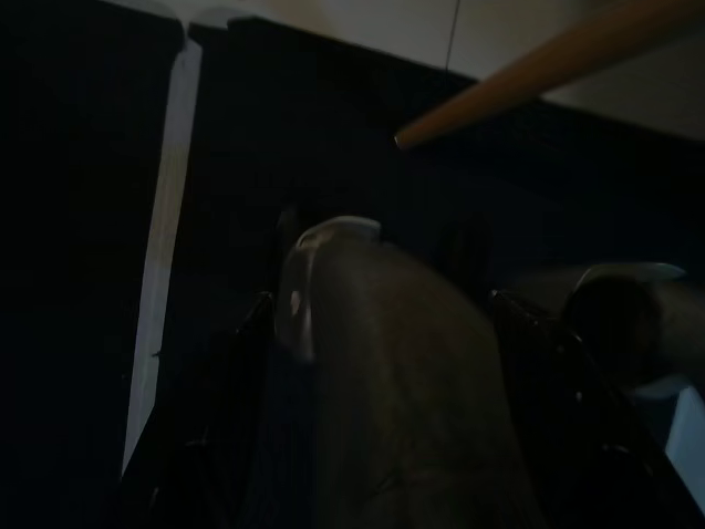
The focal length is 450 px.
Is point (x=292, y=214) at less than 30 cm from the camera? No
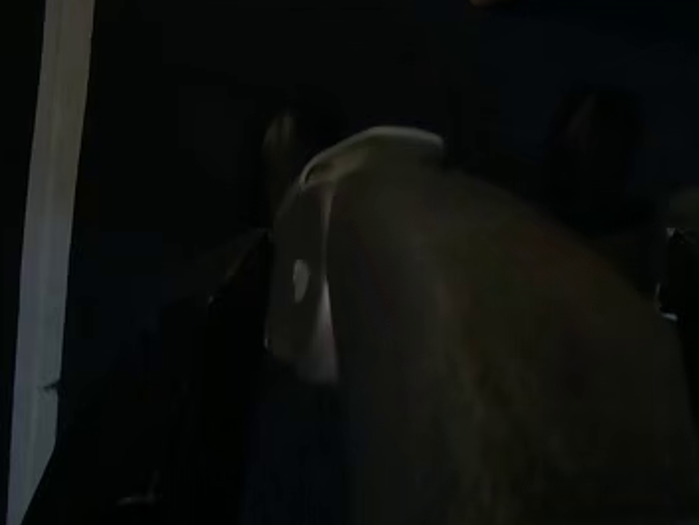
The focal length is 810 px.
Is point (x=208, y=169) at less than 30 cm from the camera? No
